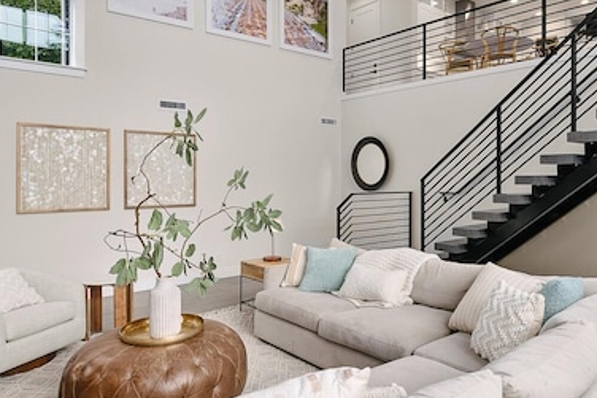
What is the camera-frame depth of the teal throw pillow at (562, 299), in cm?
270.5
